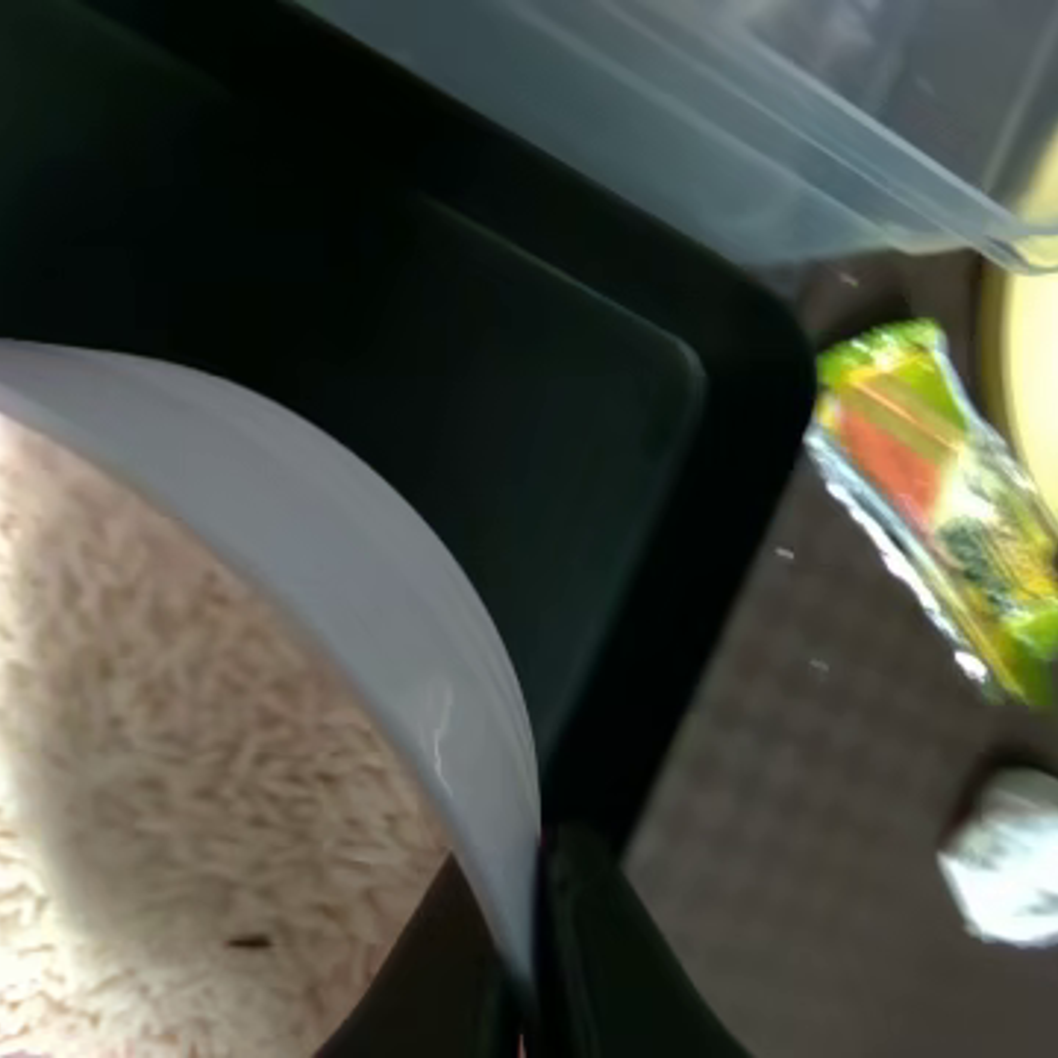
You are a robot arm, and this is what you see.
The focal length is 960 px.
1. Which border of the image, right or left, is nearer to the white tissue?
right
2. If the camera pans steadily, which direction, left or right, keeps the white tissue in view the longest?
right
